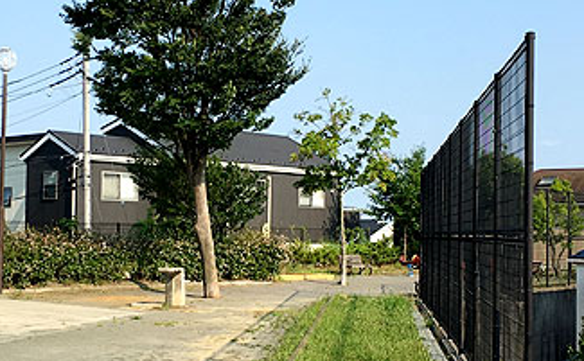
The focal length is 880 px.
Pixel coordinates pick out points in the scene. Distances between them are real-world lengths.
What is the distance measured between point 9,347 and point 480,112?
24.4 ft

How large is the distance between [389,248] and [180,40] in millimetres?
24249

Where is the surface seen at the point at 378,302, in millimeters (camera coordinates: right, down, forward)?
(1971, 2815, 20528)

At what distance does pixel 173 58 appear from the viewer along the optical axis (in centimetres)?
2047

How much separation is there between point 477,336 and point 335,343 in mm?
3406

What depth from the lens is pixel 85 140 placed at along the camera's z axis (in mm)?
28641

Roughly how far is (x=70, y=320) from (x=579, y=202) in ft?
128

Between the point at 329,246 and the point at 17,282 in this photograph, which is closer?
the point at 17,282

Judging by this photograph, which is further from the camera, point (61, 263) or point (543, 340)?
point (61, 263)

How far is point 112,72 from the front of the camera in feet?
69.6

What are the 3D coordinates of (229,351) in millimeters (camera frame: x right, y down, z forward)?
(-890, 2405, 12381)

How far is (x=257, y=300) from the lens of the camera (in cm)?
2207

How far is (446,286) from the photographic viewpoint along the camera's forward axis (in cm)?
1394

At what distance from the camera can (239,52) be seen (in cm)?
2108

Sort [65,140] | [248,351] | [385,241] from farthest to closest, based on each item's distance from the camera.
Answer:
1. [385,241]
2. [65,140]
3. [248,351]

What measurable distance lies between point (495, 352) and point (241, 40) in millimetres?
14509

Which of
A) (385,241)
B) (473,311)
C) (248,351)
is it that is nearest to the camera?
(473,311)

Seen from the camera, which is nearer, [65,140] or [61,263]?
[61,263]

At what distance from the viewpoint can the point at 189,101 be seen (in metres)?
20.9

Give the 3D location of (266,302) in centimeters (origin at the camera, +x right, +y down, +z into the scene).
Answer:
(-62, 298, 2150)

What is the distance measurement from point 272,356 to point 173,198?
18.2 metres

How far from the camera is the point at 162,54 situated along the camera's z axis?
68.3 ft

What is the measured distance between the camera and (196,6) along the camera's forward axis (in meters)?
21.3
